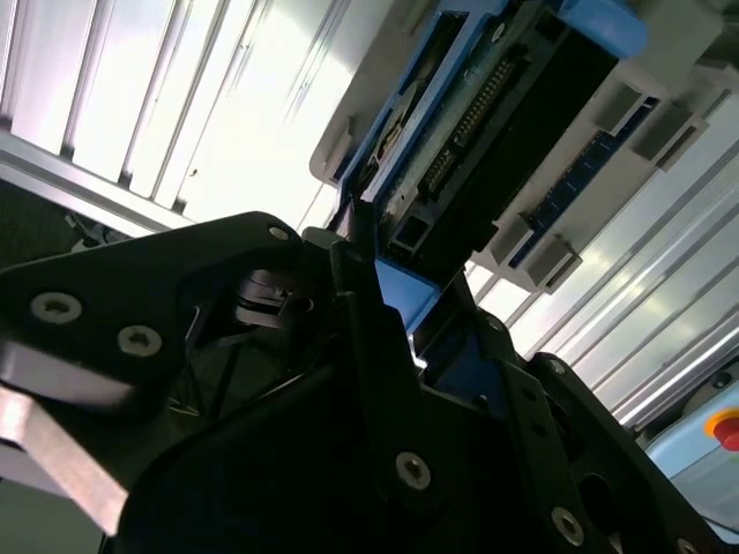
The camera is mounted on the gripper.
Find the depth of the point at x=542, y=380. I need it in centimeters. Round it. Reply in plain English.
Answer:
The point at x=542, y=380 sits 11 centimeters from the camera.
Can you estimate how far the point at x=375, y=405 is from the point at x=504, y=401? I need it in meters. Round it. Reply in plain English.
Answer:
In the real scene, the point at x=504, y=401 and the point at x=375, y=405 are separated by 0.03 meters, point to point.
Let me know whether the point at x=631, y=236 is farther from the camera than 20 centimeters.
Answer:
yes
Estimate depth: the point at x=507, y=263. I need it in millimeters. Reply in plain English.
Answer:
In this image, the depth of the point at x=507, y=263 is roughly 327 millimeters.
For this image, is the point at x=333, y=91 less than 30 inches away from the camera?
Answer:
yes
